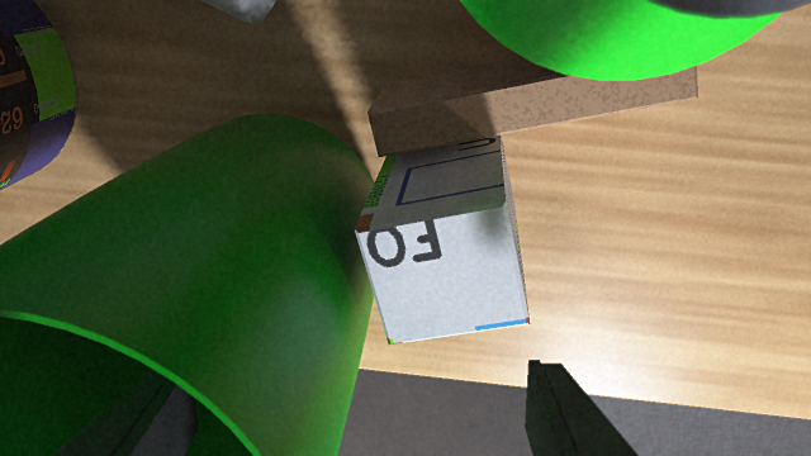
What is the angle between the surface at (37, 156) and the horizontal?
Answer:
89°
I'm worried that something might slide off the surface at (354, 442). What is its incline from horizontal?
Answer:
90°
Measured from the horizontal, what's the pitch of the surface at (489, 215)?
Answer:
1°
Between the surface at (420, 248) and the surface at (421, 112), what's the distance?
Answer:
3.8 cm
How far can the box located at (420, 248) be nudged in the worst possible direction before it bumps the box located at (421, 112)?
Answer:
0.3 cm
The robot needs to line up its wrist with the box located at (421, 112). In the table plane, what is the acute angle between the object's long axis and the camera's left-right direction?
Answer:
13°
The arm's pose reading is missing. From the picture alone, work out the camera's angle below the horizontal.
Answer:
65°
